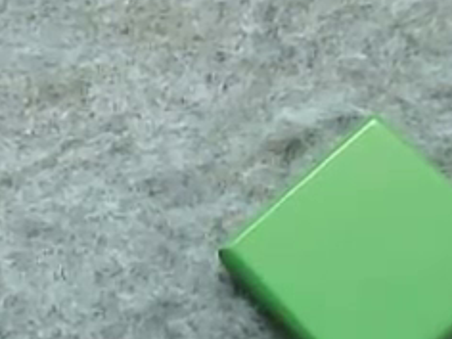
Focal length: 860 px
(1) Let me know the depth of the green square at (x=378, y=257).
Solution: About 13.7 centimetres from the camera.
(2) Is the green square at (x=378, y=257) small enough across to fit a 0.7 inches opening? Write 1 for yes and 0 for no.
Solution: 0
